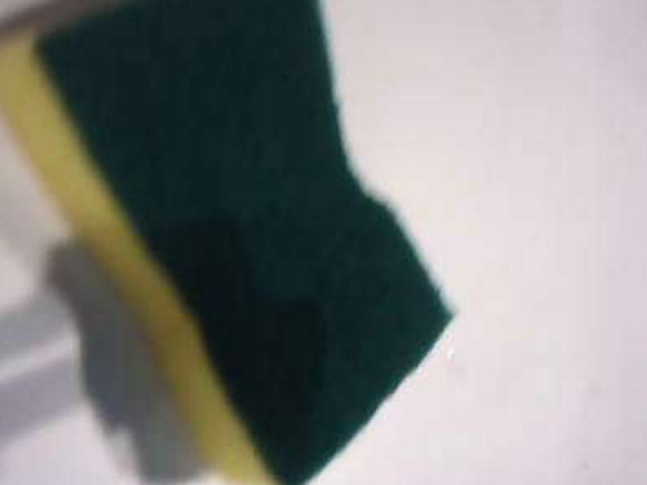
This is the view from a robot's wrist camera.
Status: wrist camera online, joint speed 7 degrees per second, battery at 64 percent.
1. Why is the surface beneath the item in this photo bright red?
The surface is not bright red; it is a pale, whitish colour.
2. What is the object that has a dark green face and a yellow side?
It is a scouring sponge.
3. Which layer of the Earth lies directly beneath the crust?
The mantle
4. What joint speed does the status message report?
7 degrees per second
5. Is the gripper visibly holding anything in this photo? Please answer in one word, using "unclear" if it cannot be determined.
Unclear
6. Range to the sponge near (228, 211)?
16.0 cm
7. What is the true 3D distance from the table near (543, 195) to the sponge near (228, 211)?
17.6 cm
